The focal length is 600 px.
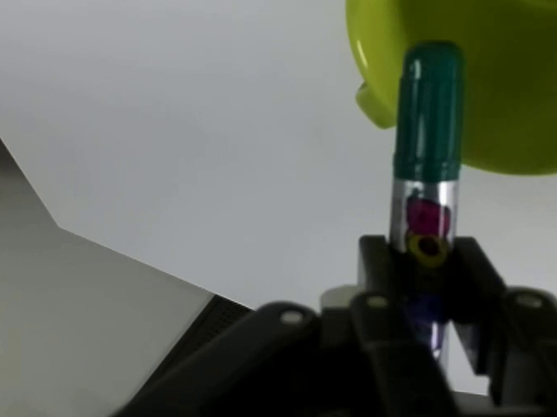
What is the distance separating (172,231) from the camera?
57.9 cm

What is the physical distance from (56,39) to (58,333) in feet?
2.193

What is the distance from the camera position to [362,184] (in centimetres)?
37.4

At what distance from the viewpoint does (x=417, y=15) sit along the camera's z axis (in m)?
0.193

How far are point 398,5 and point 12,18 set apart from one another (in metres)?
0.378

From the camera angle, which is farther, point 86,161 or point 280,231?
point 86,161

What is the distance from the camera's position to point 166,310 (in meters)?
1.020

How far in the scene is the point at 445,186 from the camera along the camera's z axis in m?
0.153

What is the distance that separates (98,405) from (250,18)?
759 mm

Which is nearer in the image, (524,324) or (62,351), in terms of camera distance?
(524,324)

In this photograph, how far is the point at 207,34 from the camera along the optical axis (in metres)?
0.356

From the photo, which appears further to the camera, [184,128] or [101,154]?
[101,154]

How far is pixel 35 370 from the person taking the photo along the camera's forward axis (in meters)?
0.964

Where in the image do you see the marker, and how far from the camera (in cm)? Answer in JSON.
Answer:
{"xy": [429, 117], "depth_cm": 15.2}

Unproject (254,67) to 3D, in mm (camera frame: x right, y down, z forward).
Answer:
(-14, -83, 354)

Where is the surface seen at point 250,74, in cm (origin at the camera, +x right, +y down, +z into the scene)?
(-1.6, -8.0, 36.0)

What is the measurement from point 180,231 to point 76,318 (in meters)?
0.534

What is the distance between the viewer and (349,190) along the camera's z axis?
1.264 feet

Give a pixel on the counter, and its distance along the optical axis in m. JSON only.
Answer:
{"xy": [171, 64], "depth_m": 0.397}
